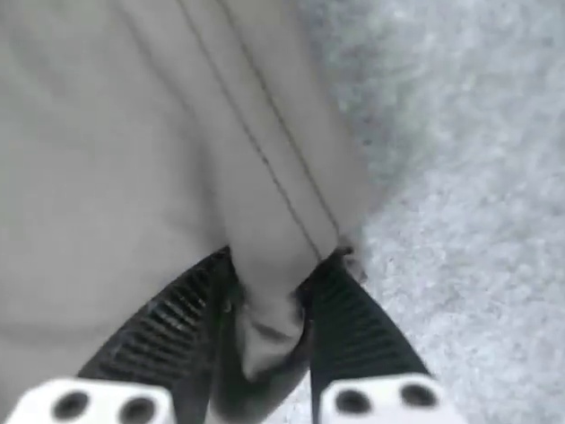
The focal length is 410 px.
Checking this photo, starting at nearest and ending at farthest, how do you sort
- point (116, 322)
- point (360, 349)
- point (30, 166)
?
1. point (360, 349)
2. point (30, 166)
3. point (116, 322)

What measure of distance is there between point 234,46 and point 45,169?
6.3cm

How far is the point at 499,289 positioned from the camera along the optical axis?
131 mm

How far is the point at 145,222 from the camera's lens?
12.0 centimetres

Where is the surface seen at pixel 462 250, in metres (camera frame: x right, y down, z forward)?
(0.053, 0.011, 0.122)

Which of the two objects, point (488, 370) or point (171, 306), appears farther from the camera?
point (488, 370)

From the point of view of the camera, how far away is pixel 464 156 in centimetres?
10.5

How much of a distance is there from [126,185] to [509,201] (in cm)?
10.6

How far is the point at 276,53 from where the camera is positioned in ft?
0.30

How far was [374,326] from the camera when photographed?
9.5 centimetres

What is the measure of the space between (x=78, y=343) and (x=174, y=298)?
69mm

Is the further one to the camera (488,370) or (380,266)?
(488,370)

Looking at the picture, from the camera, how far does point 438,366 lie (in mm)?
153

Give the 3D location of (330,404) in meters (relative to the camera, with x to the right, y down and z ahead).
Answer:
(0.009, 0.034, 0.074)

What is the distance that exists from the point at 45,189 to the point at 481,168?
4.68 inches

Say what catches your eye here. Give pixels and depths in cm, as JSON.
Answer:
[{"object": "grey table", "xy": [461, 176], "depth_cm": 10.8}, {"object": "dark brown shirt", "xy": [130, 122], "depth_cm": 10.3}]

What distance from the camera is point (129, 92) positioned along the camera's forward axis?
9.9 centimetres

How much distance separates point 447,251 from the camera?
0.12 m
